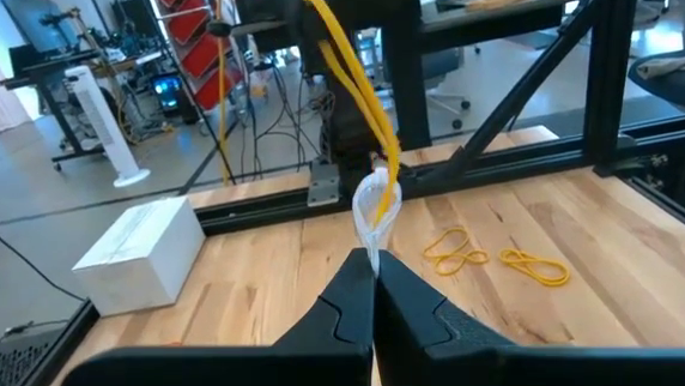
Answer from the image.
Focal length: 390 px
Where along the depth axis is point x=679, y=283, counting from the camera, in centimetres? ~36.3 centimetres
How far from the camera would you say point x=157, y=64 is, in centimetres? ~431.2 centimetres
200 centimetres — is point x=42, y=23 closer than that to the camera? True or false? False
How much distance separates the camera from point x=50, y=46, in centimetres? ~335.8 centimetres
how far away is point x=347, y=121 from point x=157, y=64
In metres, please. ~4.515 metres
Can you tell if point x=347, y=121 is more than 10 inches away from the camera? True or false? True
